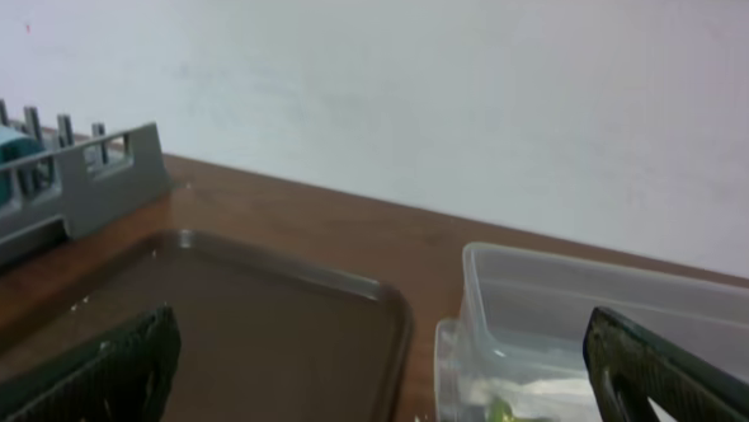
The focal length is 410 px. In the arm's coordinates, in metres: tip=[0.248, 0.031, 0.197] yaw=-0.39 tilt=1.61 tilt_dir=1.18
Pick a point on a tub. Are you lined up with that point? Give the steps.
Tub: pixel (570, 308)
Spot straight below the gripper: below the picture
Offset right in the picture ≈ 0.188 m
Offset up in the picture ≈ 0.226 m
Picture right, in the arm's axes = (cos(yaw), sin(yaw)) = (cos(-0.39), sin(-0.39)) = (0.925, -0.380)
Picture up, in the arm's axes = (-sin(yaw), cos(yaw)) = (0.380, 0.925)
Move = offset right × picture right + offset up × picture up = 0.188 × (0.925, -0.380) + 0.226 × (0.380, 0.925) = (0.260, 0.138) m
Target = tip + move = (0.248, 0.031) + (0.260, 0.138) = (0.508, 0.169) m
Distance to move = √(0.260² + 0.138²) = 0.294 m
Lined up (within 0.02 m)? 0.294 ≥ 0.02, so no
